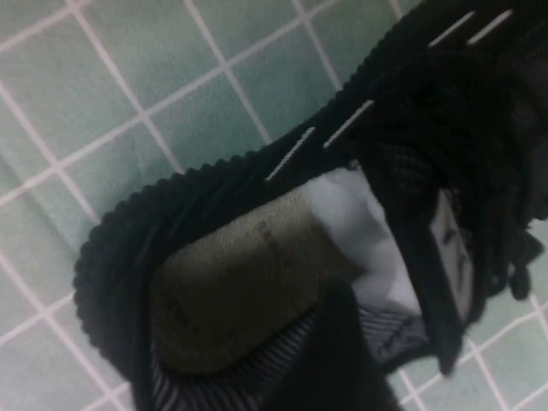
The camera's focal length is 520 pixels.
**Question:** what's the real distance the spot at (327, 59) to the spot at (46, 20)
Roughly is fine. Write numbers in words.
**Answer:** five inches

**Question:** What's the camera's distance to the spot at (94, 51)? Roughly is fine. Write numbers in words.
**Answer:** eight inches

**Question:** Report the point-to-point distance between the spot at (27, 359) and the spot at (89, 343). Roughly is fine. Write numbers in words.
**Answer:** one inch

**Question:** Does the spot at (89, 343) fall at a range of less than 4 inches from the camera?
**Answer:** no

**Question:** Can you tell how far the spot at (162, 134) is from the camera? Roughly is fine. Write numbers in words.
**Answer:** nine inches

